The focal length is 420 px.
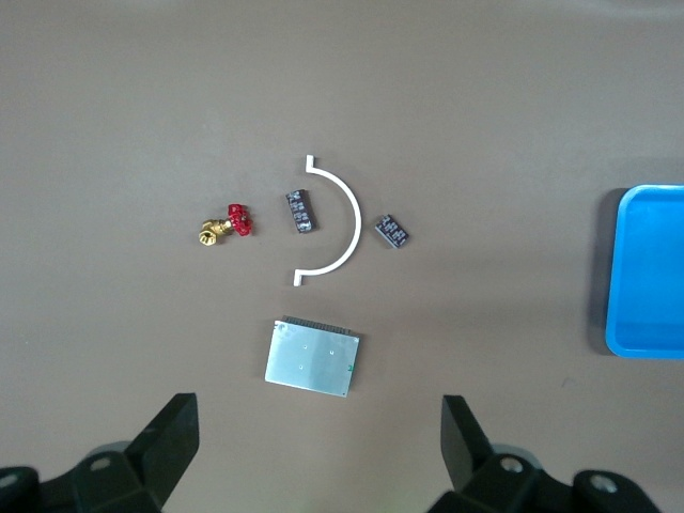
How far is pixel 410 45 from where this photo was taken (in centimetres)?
61.3

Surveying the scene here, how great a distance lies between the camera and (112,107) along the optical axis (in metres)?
0.631

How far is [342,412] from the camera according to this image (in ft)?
2.236

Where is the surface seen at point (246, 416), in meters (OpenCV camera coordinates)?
(-0.165, 0.258, 0.686)

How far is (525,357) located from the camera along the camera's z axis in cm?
66.5

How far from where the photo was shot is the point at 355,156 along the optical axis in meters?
0.633

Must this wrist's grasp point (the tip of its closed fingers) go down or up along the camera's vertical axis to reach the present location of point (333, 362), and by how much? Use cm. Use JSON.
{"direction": "down", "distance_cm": 9.3}

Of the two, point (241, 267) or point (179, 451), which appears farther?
point (241, 267)

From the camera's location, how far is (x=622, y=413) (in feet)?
2.207

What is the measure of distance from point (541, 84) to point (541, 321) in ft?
1.190

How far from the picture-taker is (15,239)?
657mm

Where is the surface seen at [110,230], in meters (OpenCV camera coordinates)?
(-0.373, -0.049, 0.654)

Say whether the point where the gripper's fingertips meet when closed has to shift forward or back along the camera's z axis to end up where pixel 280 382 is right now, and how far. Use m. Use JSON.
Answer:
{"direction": "forward", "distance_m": 0.475}

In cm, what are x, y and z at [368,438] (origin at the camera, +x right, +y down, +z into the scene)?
(3.8, 29.5, 68.6)

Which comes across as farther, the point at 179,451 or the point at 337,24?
the point at 337,24

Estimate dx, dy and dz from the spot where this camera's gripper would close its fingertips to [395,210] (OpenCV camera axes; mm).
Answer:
(88, -141, 477)

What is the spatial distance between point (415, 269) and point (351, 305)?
11.6 centimetres

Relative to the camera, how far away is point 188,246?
65.5 cm

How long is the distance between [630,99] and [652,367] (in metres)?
0.422

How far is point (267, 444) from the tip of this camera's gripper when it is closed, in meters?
0.593

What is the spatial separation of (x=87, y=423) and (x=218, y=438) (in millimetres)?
224

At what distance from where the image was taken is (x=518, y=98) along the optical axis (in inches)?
24.36

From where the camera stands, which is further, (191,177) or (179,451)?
(191,177)

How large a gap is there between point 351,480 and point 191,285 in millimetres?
419

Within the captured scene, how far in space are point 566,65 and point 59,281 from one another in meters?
0.859
